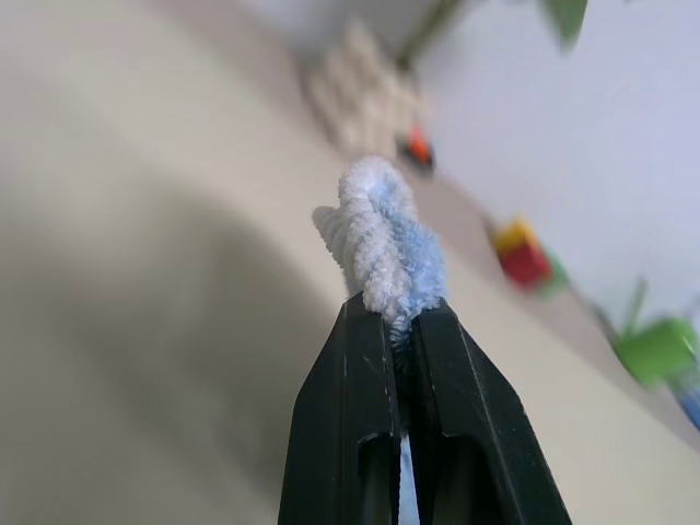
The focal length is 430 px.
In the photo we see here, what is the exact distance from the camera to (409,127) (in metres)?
0.432

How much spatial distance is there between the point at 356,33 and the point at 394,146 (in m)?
0.116

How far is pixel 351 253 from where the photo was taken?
0.092 meters

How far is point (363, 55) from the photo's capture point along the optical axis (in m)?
0.373

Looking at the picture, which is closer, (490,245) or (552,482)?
(552,482)

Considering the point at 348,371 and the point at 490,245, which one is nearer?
the point at 348,371

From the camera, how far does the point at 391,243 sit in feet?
0.288

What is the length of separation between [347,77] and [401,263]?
34.4 centimetres

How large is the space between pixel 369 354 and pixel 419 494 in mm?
24

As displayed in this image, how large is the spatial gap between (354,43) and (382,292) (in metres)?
0.361

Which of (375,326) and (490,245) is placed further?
(490,245)

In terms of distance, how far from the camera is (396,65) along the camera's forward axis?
0.384 m

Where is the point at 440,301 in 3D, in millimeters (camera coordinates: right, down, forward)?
(16, 7, 78)

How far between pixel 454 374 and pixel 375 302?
0.018 metres

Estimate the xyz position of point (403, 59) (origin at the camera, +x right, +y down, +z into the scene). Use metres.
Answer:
(0.049, -0.186, 0.390)

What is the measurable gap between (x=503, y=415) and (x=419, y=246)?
36mm

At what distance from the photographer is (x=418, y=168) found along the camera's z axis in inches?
20.13

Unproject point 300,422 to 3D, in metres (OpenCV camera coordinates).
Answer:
(-0.007, 0.023, 0.061)

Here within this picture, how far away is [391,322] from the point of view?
0.244 feet

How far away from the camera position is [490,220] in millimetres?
600

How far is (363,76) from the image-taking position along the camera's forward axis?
37.4 centimetres
